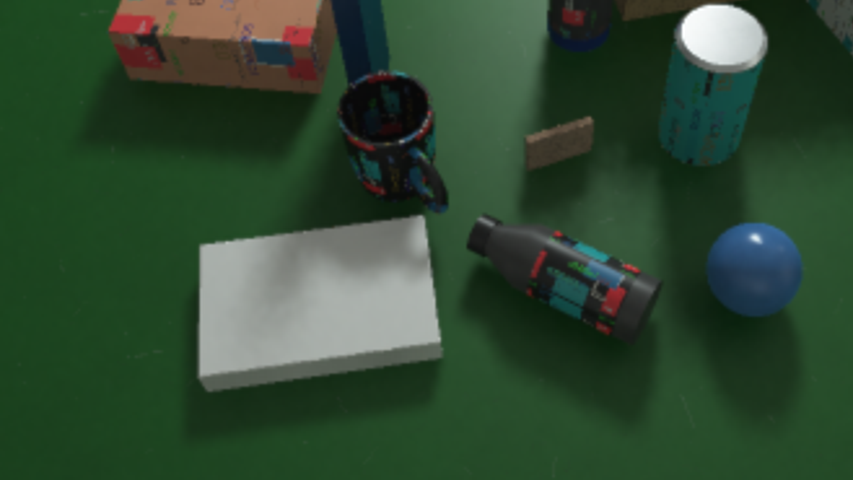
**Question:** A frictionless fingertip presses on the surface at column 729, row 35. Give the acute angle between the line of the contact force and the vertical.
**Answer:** 0°

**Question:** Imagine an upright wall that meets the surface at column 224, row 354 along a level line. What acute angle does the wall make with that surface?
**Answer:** 90°

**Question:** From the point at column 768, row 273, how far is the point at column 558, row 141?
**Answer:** 19.8 cm

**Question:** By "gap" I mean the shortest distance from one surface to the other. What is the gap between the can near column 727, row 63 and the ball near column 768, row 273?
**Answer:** 7.9 cm

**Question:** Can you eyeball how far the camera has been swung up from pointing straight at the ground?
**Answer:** 31°

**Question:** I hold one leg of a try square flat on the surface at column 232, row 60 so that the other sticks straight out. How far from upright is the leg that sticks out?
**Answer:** 90°

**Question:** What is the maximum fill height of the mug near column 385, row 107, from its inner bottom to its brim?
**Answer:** 7.8 cm

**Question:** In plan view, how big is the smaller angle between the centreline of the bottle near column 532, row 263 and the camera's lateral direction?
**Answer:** 32°

